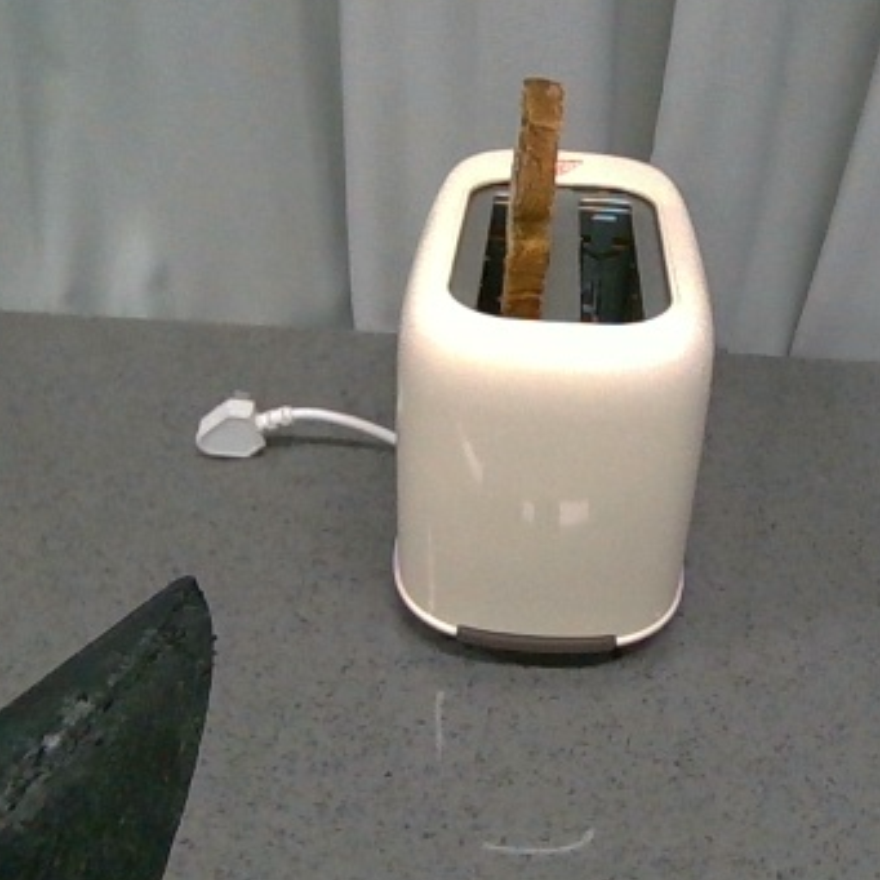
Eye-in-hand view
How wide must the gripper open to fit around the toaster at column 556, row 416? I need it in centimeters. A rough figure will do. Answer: approx. 12 cm
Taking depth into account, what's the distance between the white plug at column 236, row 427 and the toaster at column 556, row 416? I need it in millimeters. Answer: approx. 256 mm
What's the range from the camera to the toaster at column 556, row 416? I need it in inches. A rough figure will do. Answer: approx. 15 in
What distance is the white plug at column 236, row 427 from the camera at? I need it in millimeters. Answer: approx. 575 mm
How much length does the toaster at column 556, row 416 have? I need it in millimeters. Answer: approx. 248 mm
